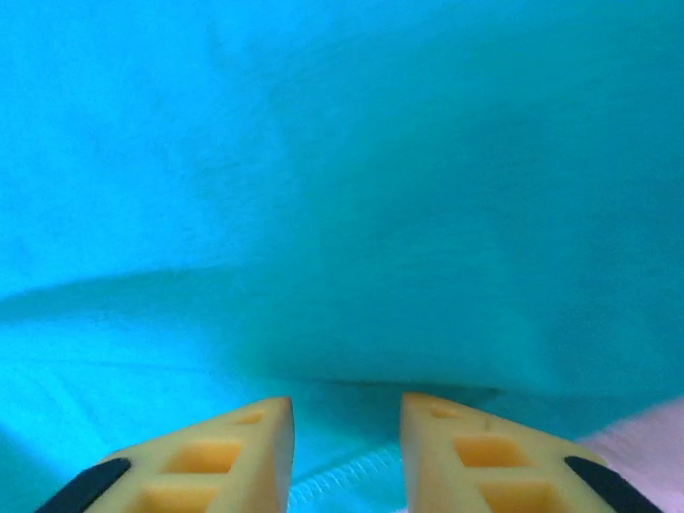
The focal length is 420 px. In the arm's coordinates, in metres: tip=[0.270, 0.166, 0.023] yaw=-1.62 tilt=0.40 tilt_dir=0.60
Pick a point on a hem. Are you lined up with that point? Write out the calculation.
Hem: pixel (332, 482)
Where the gripper would land: (357, 396)
Gap right in the picture: about -0.007 m
Gap up in the picture: about -0.025 m
Picture right, in the arm's axes = (cos(yaw), sin(yaw)) = (cos(-1.62), sin(-1.62)) = (-0.049, -0.999)
Picture up, in the arm's axes = (-sin(yaw), cos(yaw)) = (0.999, -0.049)
Move = gap right * picture right + gap up * picture up = -0.007 * (-0.049, -0.999) + (-0.025) * (0.999, -0.049) = (-0.025, 0.008) m
Goal = tip + move = (0.270, 0.166) + (-0.025, 0.008) = (0.245, 0.174) m
Length of the move = sqrt((-0.025)^2 + 0.008^2) = 0.026 m
Lined up (within 0.02 m)? 0.026 >= 0.02, so no
